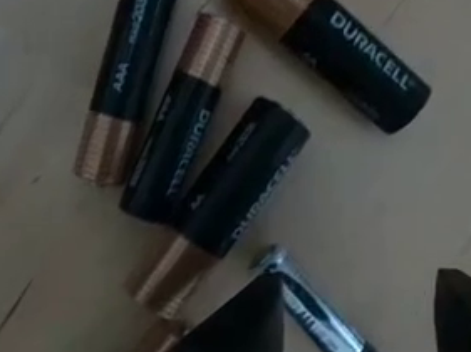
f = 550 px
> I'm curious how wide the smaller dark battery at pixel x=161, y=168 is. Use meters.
0.010 m
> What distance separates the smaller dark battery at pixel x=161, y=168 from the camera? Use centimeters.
10.7 cm
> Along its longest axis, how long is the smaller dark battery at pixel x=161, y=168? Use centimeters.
4.2 cm
